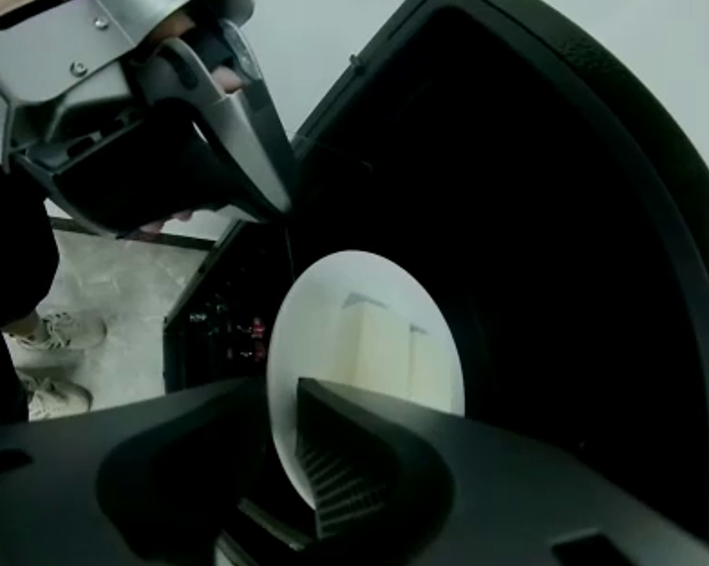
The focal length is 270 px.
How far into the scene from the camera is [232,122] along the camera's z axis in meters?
0.092

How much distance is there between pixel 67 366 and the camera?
518 millimetres

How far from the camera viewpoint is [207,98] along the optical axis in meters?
0.082

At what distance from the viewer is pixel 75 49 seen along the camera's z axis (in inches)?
1.53

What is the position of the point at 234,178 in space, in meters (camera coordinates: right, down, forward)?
(-0.057, -0.050, 0.116)

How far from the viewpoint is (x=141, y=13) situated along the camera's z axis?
0.046m

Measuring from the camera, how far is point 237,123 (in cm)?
9.4

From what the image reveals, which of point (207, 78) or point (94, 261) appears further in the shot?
point (94, 261)

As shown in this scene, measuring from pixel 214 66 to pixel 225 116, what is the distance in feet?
0.084

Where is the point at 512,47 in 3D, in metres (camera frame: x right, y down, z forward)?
(0.093, -0.119, 0.111)

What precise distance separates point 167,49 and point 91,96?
34 millimetres

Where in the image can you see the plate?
(371, 335)

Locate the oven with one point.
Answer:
(583, 188)

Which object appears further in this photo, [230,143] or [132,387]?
[132,387]

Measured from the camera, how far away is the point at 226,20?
8.0cm

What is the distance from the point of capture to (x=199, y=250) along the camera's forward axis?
0.916 m

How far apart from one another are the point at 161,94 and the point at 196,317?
2.157ft

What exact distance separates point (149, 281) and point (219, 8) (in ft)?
3.063

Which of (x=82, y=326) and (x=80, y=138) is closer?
(x=80, y=138)
